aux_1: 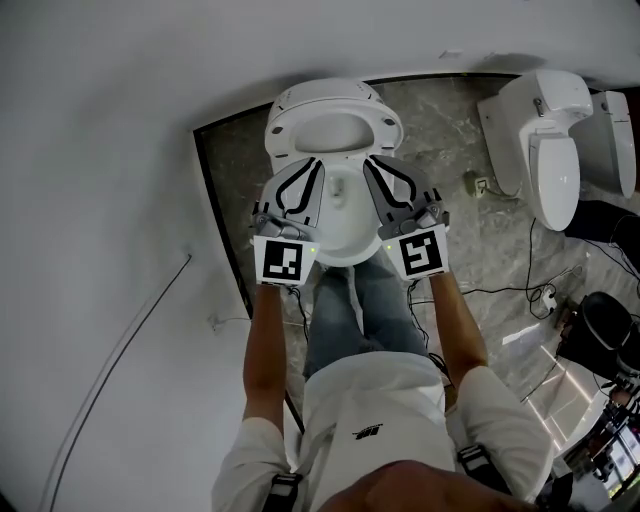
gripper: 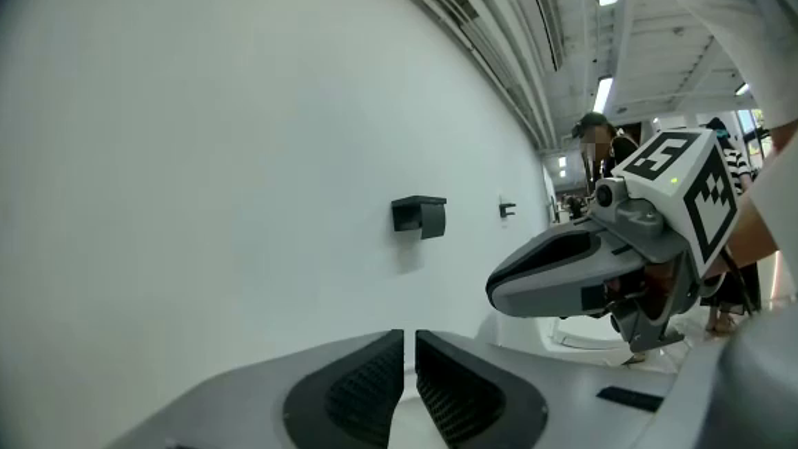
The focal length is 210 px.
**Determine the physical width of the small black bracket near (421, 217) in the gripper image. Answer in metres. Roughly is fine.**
That'd be about 0.10 m.

